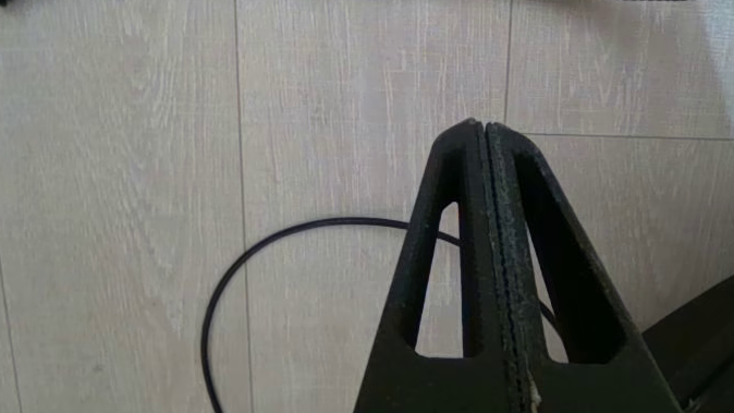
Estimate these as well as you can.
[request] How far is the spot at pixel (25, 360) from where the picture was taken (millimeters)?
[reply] 645 mm.
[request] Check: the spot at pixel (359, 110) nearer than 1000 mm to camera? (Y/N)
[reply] Y
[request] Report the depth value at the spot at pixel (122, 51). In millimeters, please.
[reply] Somewhere near 546 mm.
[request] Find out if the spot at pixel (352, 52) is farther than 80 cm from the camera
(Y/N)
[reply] N
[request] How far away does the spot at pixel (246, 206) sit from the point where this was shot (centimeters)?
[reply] Maybe 58.2 cm.
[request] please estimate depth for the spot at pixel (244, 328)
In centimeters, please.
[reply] I'd say 61.9 cm.
